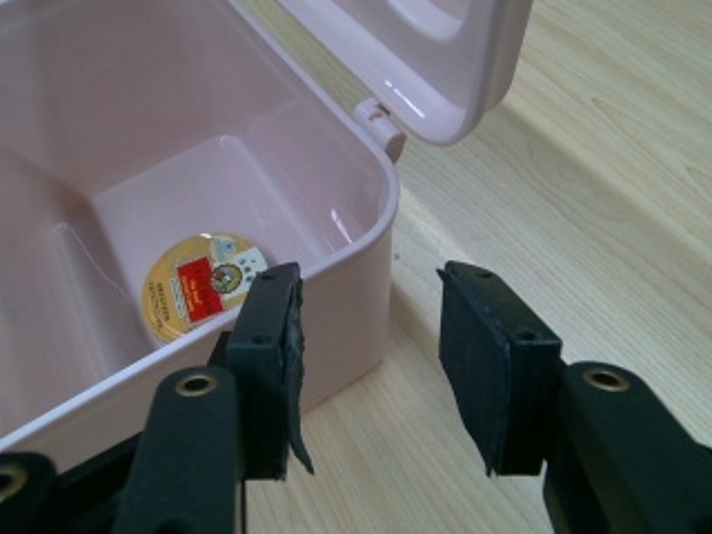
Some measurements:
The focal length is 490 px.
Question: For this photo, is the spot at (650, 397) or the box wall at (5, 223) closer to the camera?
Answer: spot at (650, 397)

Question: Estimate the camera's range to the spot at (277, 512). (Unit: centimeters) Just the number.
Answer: 21.6

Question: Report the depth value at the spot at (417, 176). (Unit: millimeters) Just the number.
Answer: 312

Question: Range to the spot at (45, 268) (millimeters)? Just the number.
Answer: 282

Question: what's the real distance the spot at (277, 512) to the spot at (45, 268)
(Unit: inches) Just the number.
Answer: 7.8

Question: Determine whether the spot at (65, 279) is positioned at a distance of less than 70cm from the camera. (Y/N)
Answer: Y.

